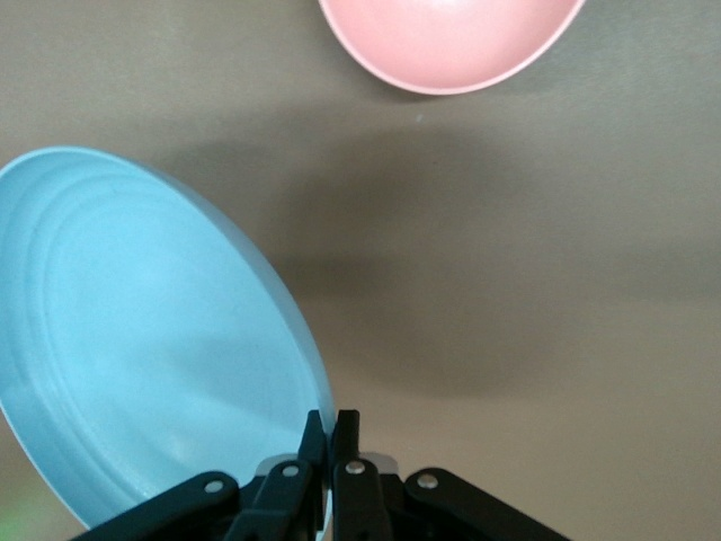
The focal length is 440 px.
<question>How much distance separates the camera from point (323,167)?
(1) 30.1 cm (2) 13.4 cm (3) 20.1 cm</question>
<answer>(1) 30.1 cm</answer>
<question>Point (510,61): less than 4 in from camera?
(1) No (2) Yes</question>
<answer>(1) No</answer>
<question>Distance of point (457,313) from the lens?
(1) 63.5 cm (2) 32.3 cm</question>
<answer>(2) 32.3 cm</answer>
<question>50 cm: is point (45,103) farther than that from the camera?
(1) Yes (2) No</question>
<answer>(2) No</answer>
